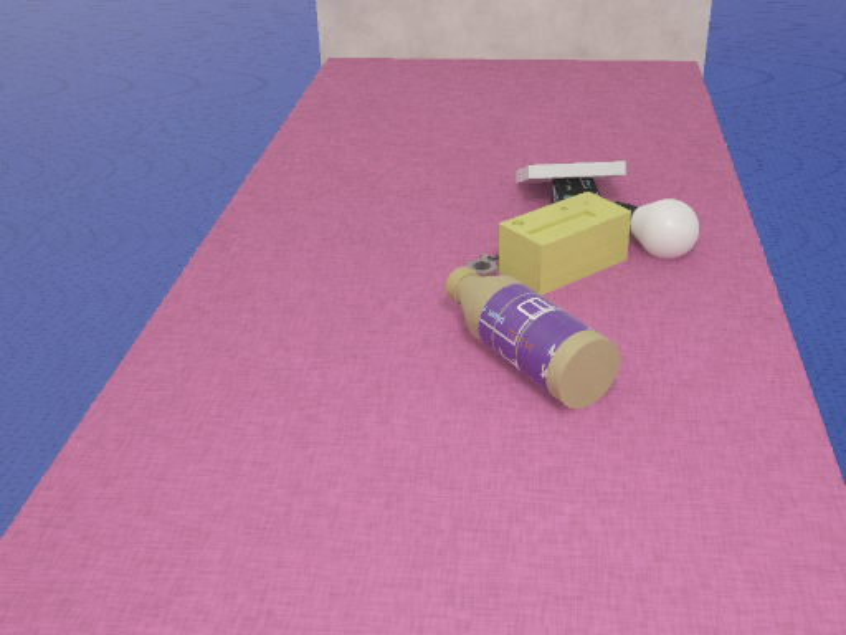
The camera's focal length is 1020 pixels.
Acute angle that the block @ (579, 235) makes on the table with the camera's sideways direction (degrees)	36°
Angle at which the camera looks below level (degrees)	31°
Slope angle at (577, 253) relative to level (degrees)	90°
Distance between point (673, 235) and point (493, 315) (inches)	9.0 inches
